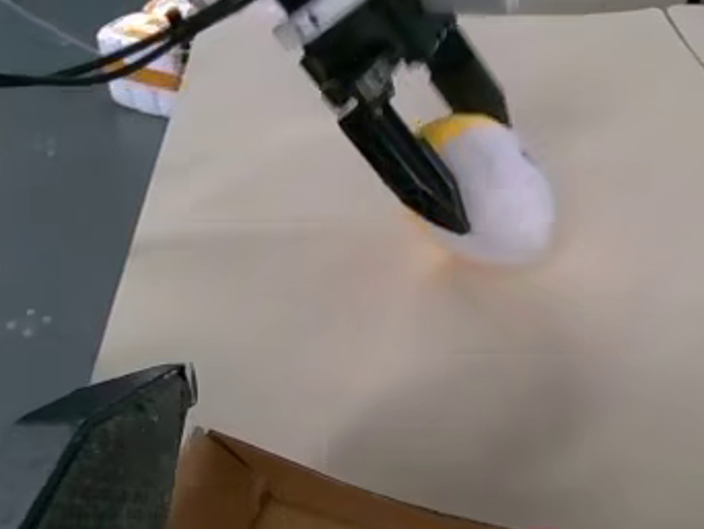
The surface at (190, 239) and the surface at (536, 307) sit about 0.189 meters from each other.
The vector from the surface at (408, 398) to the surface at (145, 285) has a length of 0.156 meters.
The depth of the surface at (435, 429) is 0.335 meters.
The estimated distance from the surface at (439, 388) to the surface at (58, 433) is 0.290 meters.
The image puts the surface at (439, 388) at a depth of 0.353 meters.
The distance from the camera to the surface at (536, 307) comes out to 0.393 meters.
